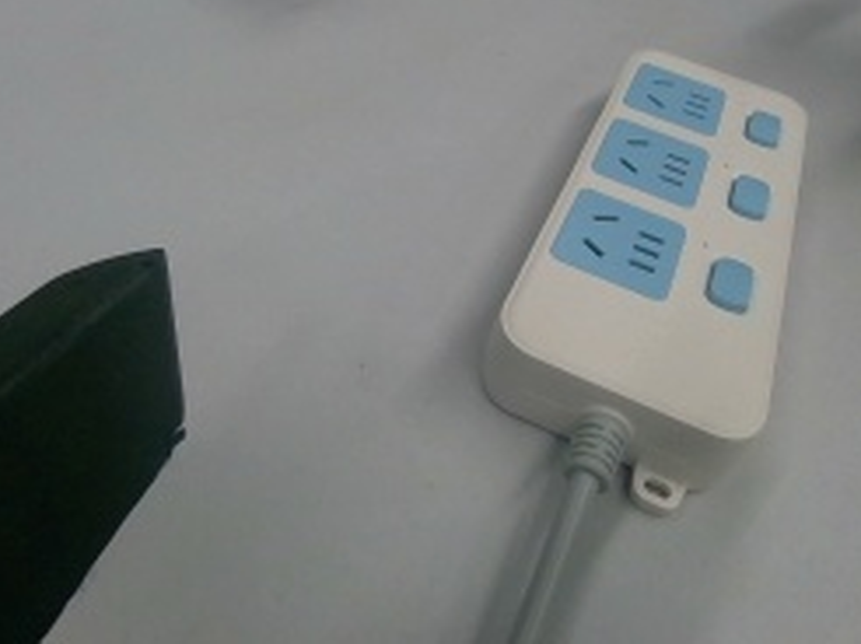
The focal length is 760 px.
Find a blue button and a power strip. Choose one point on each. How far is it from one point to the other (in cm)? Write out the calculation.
Blue button: pixel (729, 278), depth ≈ 21.3 cm
Power strip: pixel (638, 323), depth ≈ 19.9 cm
Offset in the image plane ≈ 3.1 cm
Depth offset = 21.3 − 19.9 = 1.4 cm
Total distance = √(offset in the image plane² + depth offset²) = √(3.1² + 1.4²) = 3.4 cm
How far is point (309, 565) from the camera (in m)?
0.173
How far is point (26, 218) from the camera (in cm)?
23.0
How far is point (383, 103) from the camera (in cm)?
29.8
